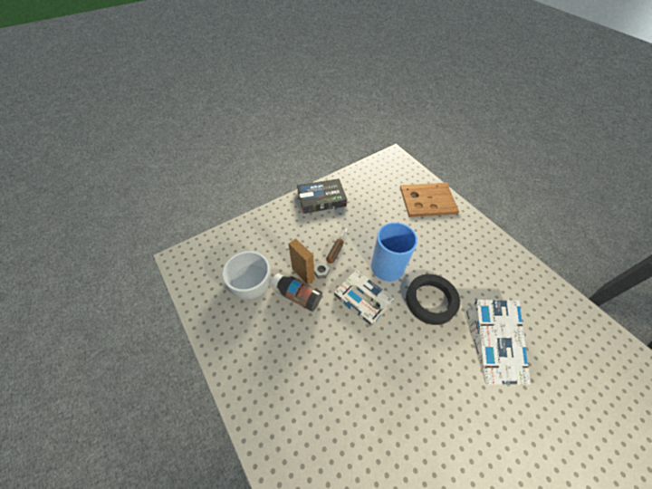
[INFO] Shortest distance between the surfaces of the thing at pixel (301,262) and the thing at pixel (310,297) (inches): 0.4
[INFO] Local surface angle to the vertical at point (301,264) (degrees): 0
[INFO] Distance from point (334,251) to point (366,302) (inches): 5.6
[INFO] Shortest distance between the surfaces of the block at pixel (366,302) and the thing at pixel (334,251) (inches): 2.2
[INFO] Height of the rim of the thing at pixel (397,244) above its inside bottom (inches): 4.5
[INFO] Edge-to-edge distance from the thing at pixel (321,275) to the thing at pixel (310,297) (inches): 1.4
